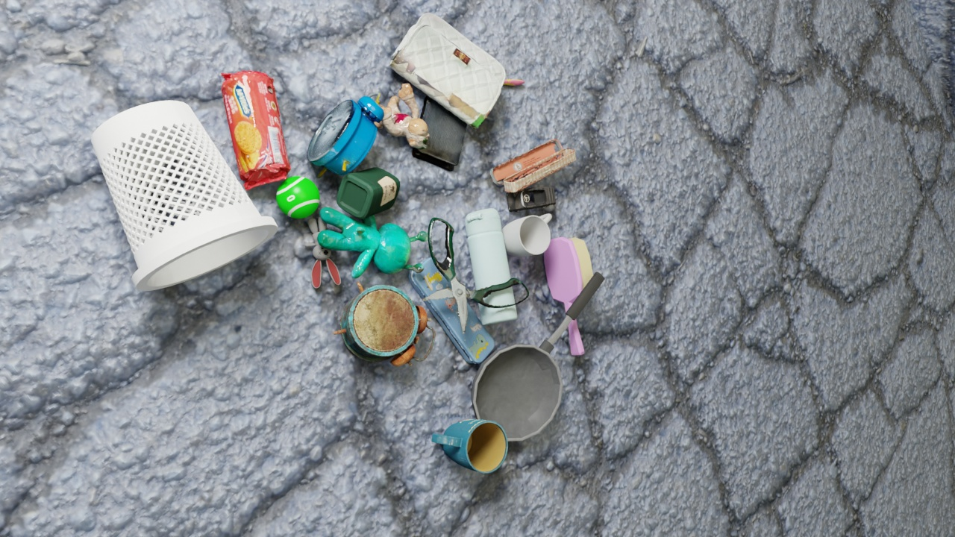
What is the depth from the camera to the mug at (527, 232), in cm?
127.2
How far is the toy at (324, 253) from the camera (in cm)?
108.9
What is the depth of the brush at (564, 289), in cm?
132.0
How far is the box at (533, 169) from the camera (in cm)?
132.7
